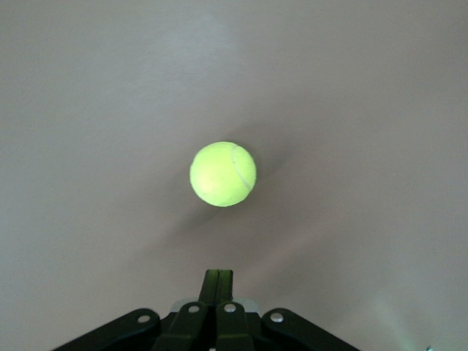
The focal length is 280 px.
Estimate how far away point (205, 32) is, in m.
0.281
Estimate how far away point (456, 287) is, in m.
0.394
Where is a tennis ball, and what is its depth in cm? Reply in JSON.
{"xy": [223, 171], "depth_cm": 26.6}
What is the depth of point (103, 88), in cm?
28.3
